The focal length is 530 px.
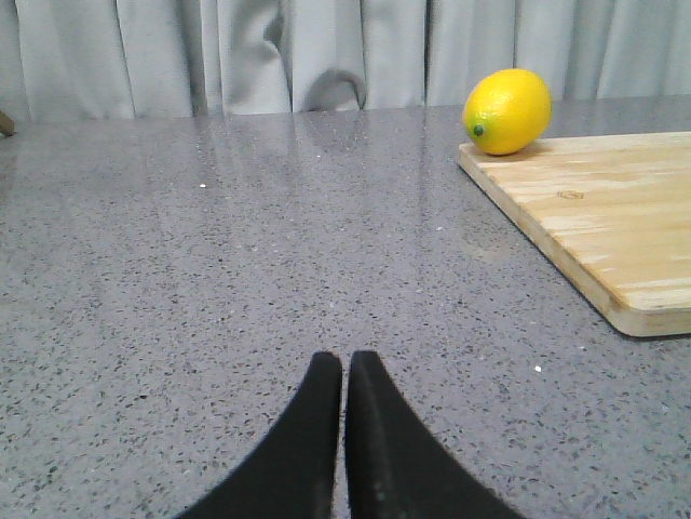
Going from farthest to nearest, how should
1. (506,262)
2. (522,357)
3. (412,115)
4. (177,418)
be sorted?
(412,115) → (506,262) → (522,357) → (177,418)

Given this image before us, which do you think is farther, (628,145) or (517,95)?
(628,145)

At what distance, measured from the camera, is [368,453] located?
0.261 ft

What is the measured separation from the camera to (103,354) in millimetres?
254

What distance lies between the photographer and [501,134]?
421 mm

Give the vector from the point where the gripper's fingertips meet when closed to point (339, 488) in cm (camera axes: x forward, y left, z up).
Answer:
(7.3, 0.2, -5.5)

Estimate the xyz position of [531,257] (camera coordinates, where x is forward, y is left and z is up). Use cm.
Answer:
(32.9, -11.4, -1.2)

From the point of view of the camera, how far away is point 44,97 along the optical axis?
0.67m

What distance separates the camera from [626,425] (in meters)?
0.21

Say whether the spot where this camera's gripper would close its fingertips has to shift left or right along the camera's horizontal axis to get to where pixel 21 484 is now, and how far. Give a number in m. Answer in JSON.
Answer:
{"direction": "left", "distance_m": 0.115}

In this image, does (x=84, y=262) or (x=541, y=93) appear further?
(x=541, y=93)

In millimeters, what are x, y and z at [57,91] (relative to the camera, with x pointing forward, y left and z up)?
(667, 358, 181)

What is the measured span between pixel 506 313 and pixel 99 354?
0.20 metres

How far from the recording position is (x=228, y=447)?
0.20 metres

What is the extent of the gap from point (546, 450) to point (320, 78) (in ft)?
1.88

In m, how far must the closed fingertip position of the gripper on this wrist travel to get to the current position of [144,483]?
0.11

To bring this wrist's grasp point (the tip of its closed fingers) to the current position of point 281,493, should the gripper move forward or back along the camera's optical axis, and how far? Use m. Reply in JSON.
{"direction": "back", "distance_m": 0.051}

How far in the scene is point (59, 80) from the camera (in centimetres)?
66.1

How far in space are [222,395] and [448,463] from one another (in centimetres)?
17.0

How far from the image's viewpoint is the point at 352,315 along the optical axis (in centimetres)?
27.8

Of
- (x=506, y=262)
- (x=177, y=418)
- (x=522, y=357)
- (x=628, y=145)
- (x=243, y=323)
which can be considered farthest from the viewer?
(x=628, y=145)

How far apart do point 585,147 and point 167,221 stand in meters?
0.36

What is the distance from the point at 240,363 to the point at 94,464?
0.07 meters

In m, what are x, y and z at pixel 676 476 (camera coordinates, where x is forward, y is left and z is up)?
(0.185, -0.114, -0.082)

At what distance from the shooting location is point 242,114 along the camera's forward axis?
70.9cm

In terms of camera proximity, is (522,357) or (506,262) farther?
(506,262)

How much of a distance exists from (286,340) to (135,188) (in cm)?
26.6
